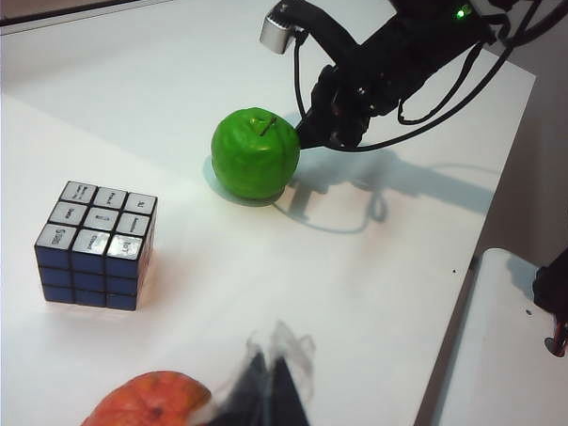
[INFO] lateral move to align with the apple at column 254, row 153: 4 cm left
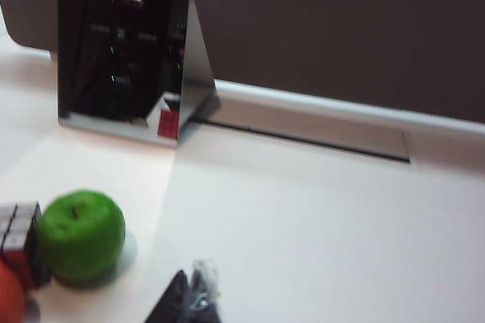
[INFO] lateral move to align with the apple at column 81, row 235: 12 cm left
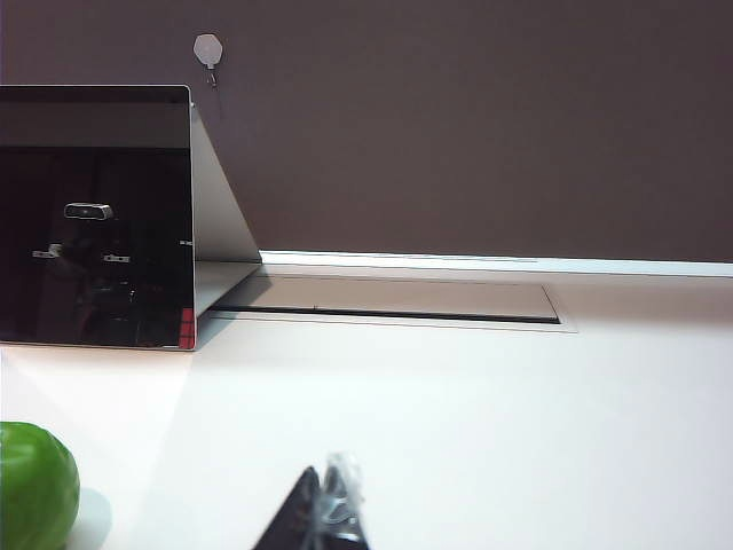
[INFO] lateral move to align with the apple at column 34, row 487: 15 cm left
